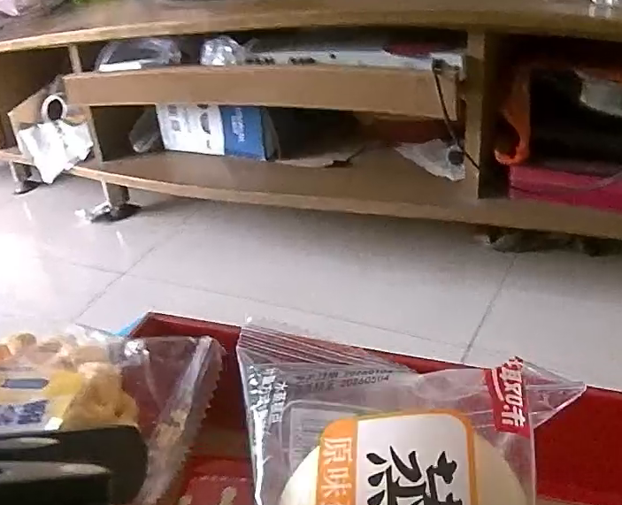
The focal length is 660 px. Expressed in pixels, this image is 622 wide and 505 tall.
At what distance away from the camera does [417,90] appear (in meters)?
0.767

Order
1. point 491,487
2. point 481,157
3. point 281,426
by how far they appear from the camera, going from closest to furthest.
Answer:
point 491,487, point 281,426, point 481,157

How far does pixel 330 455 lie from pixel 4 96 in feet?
4.877

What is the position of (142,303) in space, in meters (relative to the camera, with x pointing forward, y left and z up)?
(0.984, 0.257, -0.071)

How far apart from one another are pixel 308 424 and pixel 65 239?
3.907 feet

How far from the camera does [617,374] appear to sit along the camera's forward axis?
2.353 ft

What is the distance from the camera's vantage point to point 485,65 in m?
0.761

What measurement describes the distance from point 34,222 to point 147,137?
34.7 cm

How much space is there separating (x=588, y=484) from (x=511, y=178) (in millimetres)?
588

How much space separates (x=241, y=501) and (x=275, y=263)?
721mm

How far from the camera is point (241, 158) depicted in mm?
1081

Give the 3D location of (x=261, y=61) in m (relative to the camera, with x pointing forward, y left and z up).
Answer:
(0.891, 0.073, 0.267)

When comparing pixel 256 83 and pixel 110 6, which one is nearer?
pixel 256 83

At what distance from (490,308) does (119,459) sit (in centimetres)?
77.5

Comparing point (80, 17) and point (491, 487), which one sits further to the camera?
point (80, 17)

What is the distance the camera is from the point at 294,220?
1120mm

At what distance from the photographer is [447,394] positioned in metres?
0.121

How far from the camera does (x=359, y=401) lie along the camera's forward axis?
5.04 inches

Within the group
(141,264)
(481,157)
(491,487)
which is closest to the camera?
(491,487)

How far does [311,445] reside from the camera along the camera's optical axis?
0.409 ft

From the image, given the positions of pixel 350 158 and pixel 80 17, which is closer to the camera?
pixel 350 158

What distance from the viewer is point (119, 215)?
1241 millimetres

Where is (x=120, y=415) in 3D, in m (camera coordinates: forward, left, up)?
(0.156, 0.048, -0.038)
